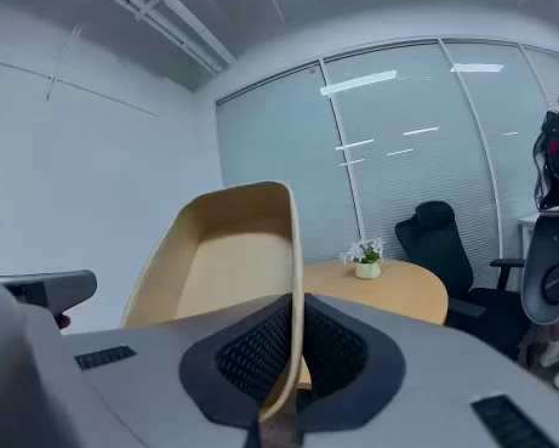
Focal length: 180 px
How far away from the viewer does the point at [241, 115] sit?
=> Roughly 145.0 cm
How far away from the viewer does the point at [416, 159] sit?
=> Roughly 102.0 cm
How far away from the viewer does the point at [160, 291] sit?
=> Roughly 14.3 cm
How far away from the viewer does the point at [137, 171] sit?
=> Roughly 107.9 cm
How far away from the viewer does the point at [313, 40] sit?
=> Roughly 110.8 cm
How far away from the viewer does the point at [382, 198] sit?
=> Roughly 114.9 cm
